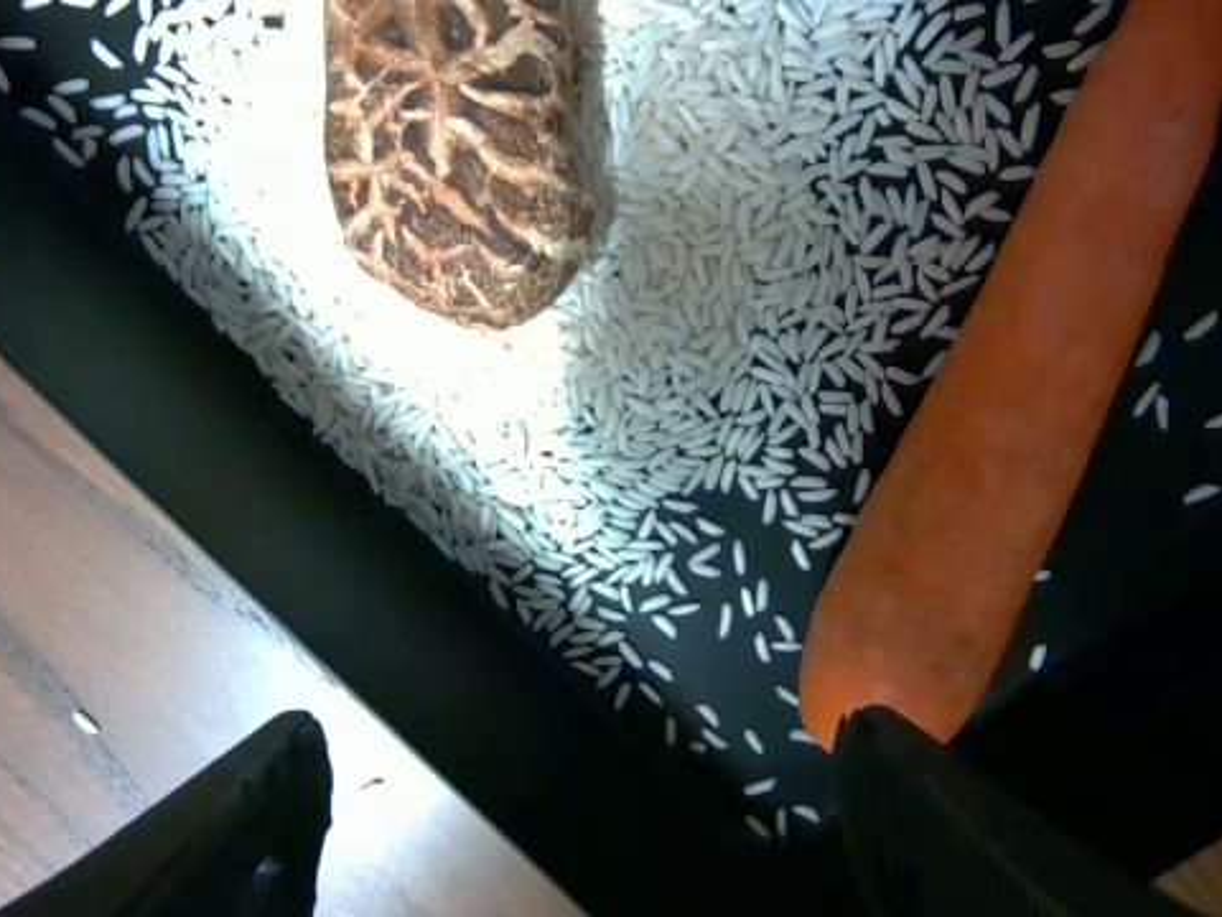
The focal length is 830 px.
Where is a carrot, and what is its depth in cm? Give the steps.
Pixel: (930, 576)
Edges: (961, 339), (1105, 404)
Apparent size = sqrt((1105 - 961)^2 + (404 - 339)^2) = 158 px
Actual size: about 2.4 cm
Distance from the camera = focal length * actual size / apparent size = 830 * 2.4 / 158 = 12.6 cm
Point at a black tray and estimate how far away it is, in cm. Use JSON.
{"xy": [1215, 683], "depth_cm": 14.0}
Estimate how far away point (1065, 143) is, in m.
0.129
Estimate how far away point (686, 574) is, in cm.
16.2
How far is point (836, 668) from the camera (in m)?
0.139
